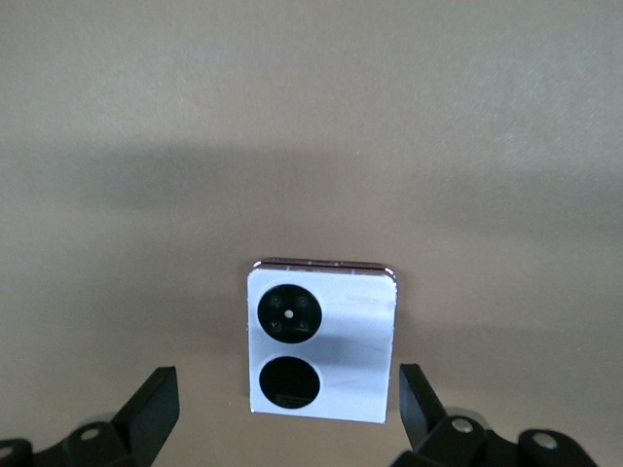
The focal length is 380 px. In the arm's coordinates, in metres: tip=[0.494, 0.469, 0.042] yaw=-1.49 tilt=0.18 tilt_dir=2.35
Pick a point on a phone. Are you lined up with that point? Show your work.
Phone: pixel (321, 315)
Where the gripper would land: (298, 344)
Offset right in the image ~ 0.012 m
Offset up in the image ~ 0.016 m
Image right, in the arm's axes = (cos(yaw), sin(yaw)) = (cos(-1.49), sin(-1.49)) = (0.081, -0.997)
Image up, in the arm's axes = (-sin(yaw), cos(yaw)) = (0.997, 0.081)
Move = offset right * image right + offset up * image up = 0.012 * (0.081, -0.997) + 0.016 * (0.997, 0.081) = (0.017, -0.011) m
Target = tip + move = (0.494, 0.469) + (0.017, -0.011) = (0.511, 0.458) m
Length of the move = sqrt(0.017**2 + (-0.011)**2) = 0.02025 m
Lined up (within 0.02 m)? 0.02025 >= 0.02, so no
